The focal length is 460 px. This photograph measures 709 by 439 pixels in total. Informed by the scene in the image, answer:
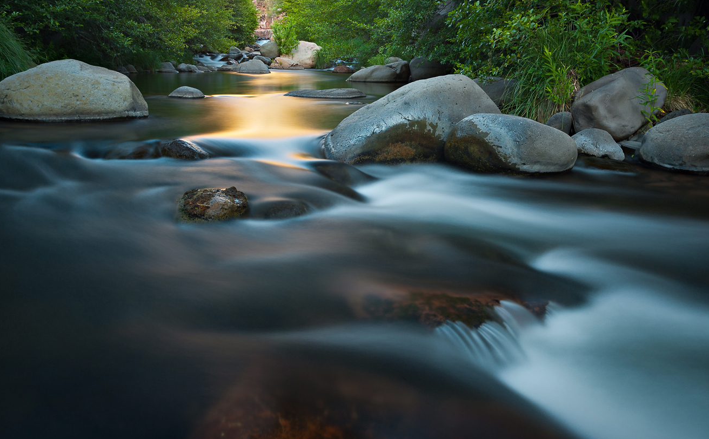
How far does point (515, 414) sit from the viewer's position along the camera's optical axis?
148 cm

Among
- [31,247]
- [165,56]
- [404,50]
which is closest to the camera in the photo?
[31,247]

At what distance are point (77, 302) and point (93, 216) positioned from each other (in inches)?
49.1

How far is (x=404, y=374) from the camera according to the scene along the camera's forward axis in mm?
1605

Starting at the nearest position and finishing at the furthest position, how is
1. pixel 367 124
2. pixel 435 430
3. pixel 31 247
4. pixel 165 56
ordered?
1. pixel 435 430
2. pixel 31 247
3. pixel 367 124
4. pixel 165 56

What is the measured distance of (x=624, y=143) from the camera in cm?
533

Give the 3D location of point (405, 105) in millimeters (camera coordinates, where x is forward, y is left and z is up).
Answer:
(4776, -528, 1183)

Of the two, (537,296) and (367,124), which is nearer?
(537,296)

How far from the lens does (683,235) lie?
3138 mm

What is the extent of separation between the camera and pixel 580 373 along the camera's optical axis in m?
1.76

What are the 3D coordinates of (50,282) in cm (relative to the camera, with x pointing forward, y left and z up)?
(221, 143, -30)

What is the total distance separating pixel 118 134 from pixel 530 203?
450cm

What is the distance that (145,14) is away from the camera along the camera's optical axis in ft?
40.4

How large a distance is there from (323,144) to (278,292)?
3217mm

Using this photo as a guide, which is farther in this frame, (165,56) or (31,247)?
(165,56)

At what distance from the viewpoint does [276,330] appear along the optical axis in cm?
187

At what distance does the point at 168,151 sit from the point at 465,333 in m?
3.62

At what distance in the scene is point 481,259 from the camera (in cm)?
268

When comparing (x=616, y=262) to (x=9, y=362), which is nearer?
(x=9, y=362)

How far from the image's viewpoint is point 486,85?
23.5ft

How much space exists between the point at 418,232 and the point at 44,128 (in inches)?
184

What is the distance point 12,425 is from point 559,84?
6.07m

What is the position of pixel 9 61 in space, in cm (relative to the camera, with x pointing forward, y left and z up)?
(779, 569, 260)
